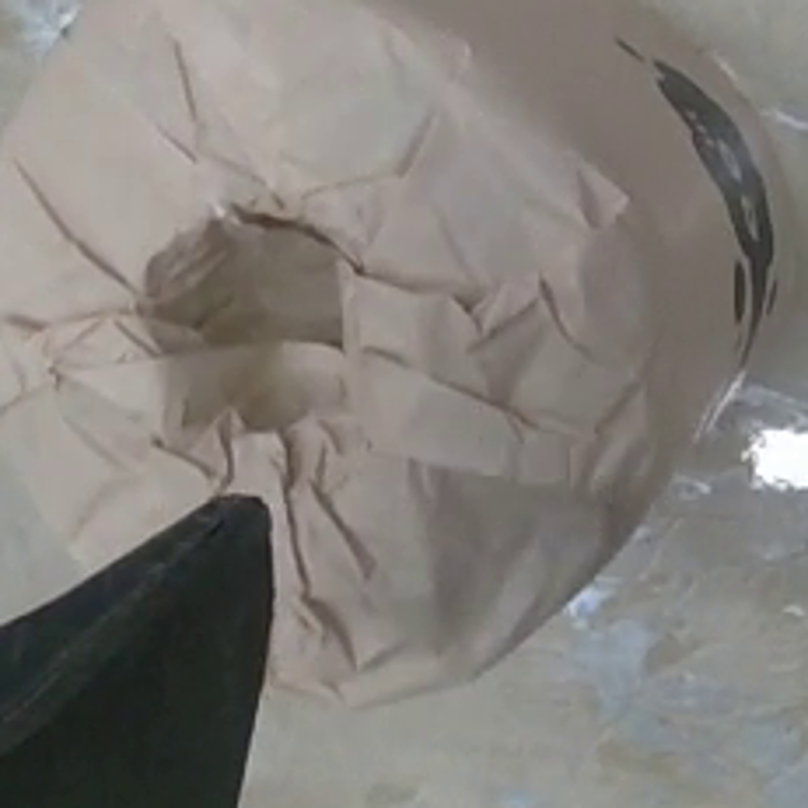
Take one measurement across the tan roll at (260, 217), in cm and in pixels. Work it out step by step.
Physical size: about 10.3 cm
Edges: (39, 75), (666, 477)
Size in the image = sqrt((666 - 39)^2 + (477 - 75)^2) = 745 px
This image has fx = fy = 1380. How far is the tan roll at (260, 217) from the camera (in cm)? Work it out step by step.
Distance from the camera = focal length * physical size / size in the image = 1380 * 10.3 / 745 = 19.1 cm
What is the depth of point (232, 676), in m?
0.13
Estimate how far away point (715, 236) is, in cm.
21.0
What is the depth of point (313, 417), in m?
0.19
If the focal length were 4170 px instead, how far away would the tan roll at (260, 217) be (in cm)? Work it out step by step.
Distance from the camera = focal length * physical size / size in the image = 4170 * 10.3 / 745 = 57.7 cm
